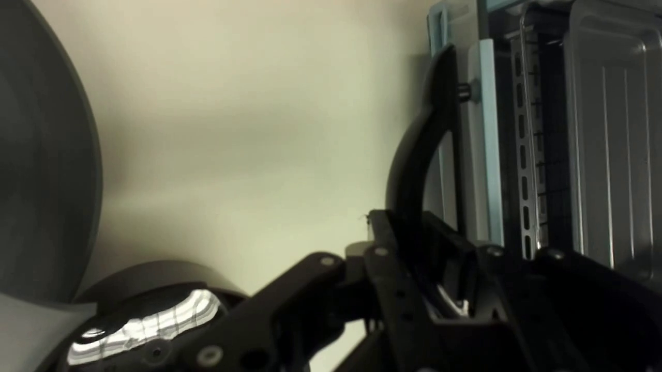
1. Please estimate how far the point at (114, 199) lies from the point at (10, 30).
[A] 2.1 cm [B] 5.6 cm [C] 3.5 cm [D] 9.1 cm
[D]
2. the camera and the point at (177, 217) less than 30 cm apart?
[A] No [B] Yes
[B]
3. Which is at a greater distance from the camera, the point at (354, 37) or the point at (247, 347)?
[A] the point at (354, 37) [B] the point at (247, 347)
[A]
